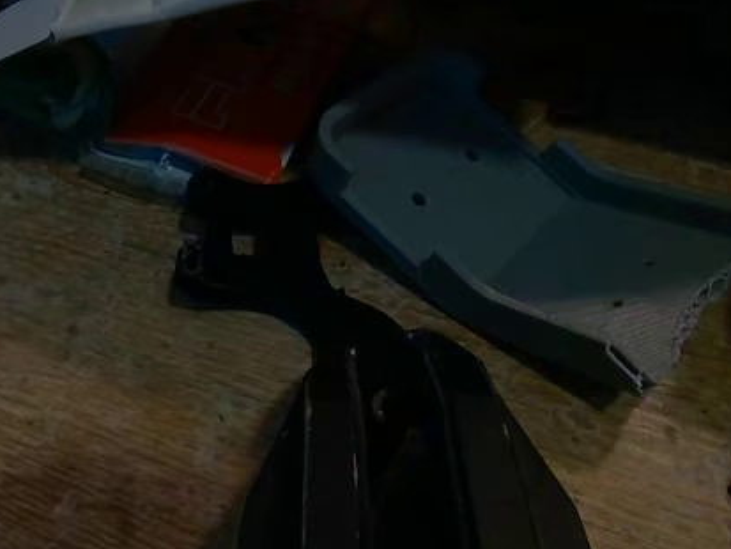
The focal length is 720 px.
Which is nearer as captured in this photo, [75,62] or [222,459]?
[222,459]

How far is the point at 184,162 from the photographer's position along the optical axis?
6.02 inches

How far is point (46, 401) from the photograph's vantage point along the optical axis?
122 millimetres

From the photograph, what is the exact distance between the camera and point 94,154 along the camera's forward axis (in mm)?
157

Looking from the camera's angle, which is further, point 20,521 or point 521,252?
point 521,252

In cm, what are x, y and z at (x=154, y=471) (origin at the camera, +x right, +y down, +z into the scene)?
(-3.3, 3.1, 11.3)

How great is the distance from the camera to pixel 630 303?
12.8cm

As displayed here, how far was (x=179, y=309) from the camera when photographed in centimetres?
13.6

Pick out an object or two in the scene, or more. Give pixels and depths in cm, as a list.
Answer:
- grey plastic shell (546, 234): 14.5 cm
- small black bracket (229, 238): 14.4 cm

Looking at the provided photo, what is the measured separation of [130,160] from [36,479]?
7.1 centimetres

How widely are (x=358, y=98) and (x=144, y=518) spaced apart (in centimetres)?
8.6

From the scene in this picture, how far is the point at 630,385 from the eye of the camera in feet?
0.390

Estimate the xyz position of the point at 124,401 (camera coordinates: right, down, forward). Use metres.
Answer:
(-0.041, 0.021, 0.122)

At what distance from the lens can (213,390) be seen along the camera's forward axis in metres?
0.124

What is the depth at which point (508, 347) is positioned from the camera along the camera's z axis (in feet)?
0.430

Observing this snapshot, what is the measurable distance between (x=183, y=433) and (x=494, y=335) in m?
0.057

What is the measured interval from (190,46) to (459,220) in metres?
0.079
